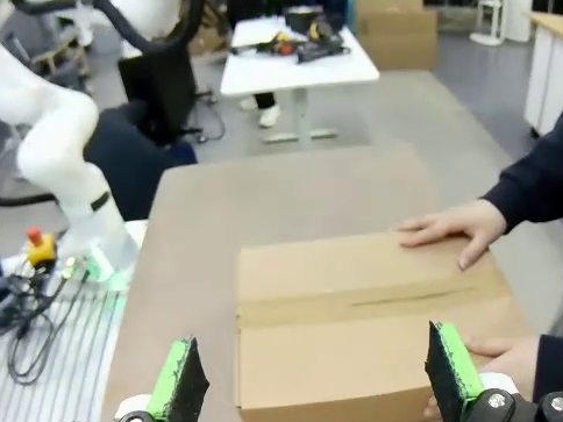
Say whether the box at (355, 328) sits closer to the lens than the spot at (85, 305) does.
Yes
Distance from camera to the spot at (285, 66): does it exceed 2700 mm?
No
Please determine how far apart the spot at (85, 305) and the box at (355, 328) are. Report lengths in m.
0.65 m
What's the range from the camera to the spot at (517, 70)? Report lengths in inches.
150 in
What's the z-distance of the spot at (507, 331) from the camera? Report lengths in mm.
431 mm
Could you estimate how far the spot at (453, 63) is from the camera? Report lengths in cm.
398 cm
